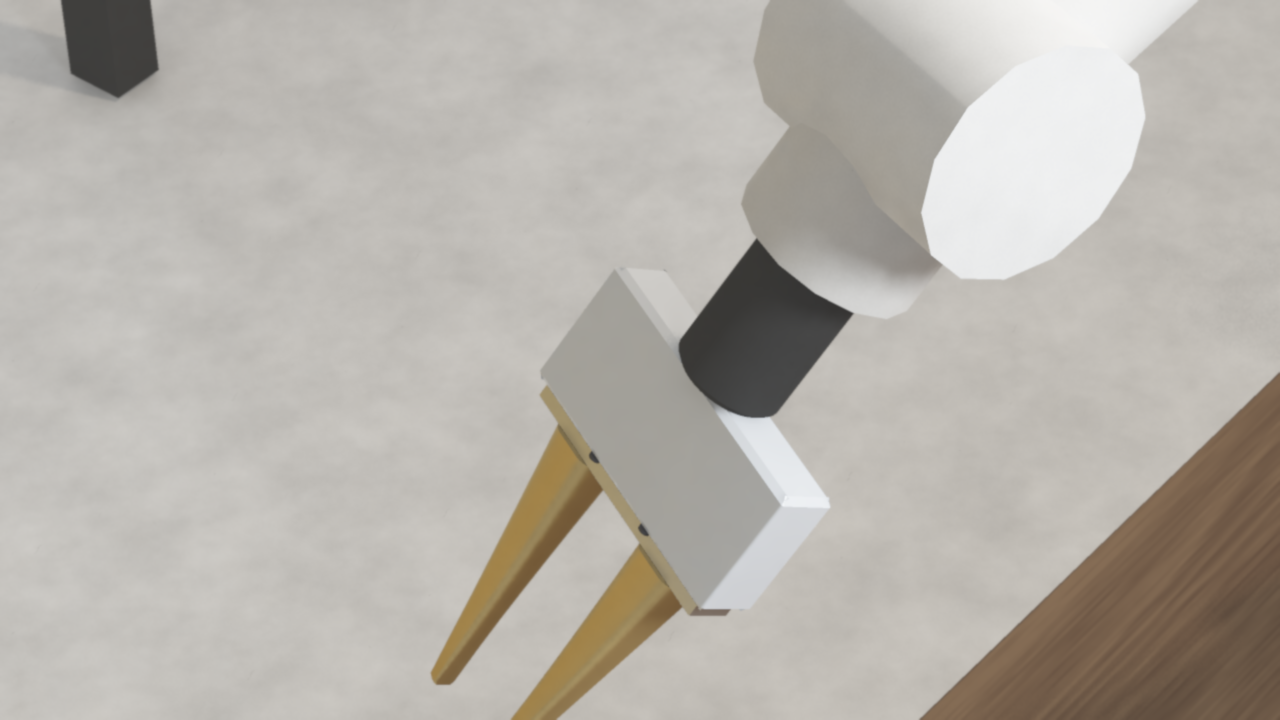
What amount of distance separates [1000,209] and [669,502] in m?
0.164

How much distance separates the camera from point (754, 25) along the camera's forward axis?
3.202 m

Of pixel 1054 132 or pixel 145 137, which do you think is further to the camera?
pixel 145 137

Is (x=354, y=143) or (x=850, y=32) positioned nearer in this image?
(x=850, y=32)

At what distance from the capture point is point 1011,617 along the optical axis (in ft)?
8.973

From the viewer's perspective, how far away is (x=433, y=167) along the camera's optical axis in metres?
3.086

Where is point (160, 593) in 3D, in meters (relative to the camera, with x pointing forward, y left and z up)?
(2.769, 0.301, -0.147)

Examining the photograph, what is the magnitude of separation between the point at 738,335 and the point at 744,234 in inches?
62.61

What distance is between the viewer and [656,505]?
1.466 meters

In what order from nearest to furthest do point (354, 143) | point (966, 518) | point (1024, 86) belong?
point (1024, 86), point (966, 518), point (354, 143)

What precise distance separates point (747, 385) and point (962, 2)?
15.4cm

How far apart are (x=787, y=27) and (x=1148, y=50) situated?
1804 millimetres

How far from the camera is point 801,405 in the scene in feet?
9.476

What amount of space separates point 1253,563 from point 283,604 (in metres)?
1.016

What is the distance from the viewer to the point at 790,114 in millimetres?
1413

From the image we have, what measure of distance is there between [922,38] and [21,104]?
1.868 meters

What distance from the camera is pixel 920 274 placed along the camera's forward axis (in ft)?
4.631

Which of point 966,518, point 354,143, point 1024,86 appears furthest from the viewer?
point 354,143

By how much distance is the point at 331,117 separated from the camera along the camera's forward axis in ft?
10.274

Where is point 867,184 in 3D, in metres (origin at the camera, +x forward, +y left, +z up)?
(1.385, -0.072, 0.055)

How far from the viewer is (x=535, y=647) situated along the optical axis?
2.725 meters

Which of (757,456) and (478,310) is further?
(478,310)

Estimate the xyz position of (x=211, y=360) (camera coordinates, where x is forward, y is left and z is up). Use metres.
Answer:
(2.936, 0.285, 0.000)
